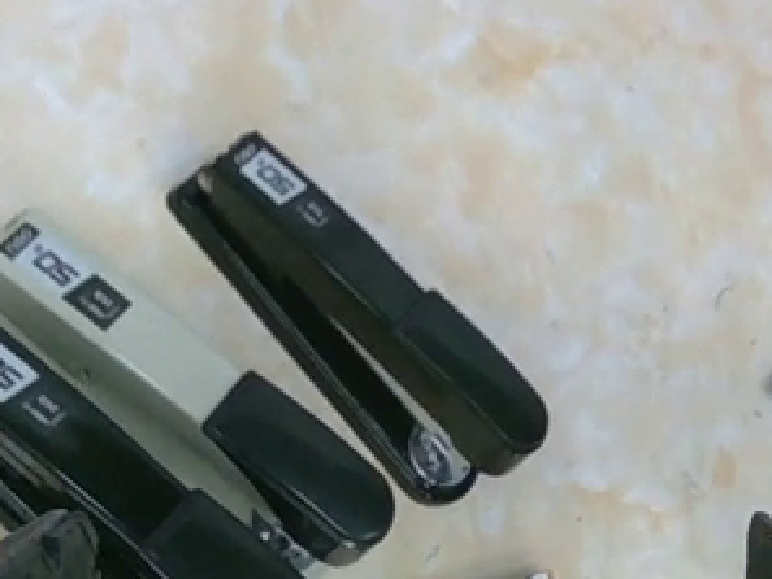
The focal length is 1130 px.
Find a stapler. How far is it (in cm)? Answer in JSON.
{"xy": [435, 398], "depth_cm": 37.9}
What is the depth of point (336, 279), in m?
0.369
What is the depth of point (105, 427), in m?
0.314
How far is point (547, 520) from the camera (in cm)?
44.9
